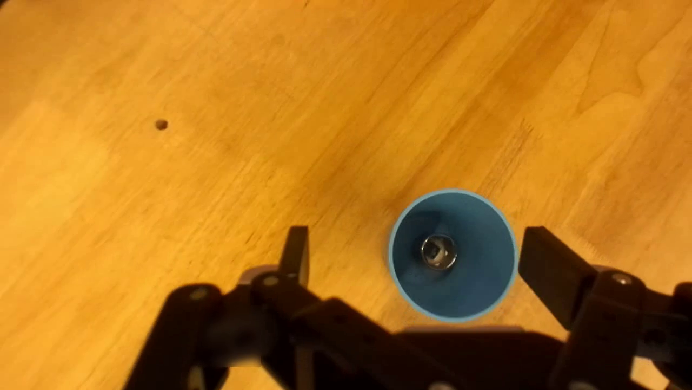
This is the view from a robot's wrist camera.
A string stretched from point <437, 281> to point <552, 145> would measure 15 centimeters.
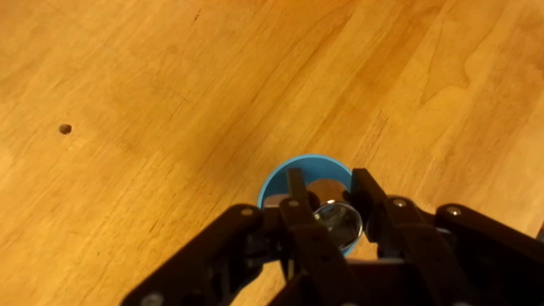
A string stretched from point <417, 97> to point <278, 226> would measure 27 centimeters.
